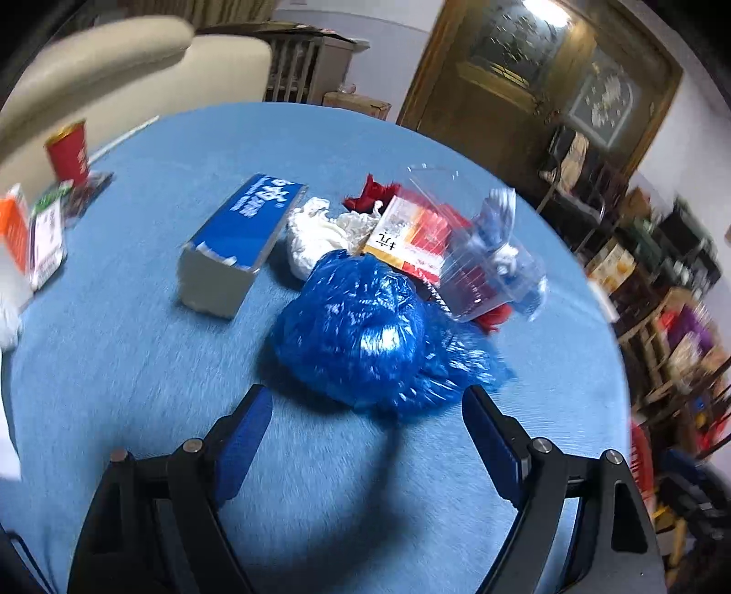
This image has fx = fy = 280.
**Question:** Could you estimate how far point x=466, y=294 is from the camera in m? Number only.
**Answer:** 0.135

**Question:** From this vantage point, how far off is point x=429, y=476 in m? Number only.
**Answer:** 0.117

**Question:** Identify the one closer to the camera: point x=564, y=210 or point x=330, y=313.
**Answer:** point x=330, y=313

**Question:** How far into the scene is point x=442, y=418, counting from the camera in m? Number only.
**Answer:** 0.139

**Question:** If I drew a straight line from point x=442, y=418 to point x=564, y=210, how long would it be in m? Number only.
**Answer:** 2.817

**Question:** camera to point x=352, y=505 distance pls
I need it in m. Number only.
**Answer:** 0.101

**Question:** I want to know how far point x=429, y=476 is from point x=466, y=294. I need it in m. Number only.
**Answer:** 0.093

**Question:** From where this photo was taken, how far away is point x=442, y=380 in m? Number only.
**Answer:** 0.123

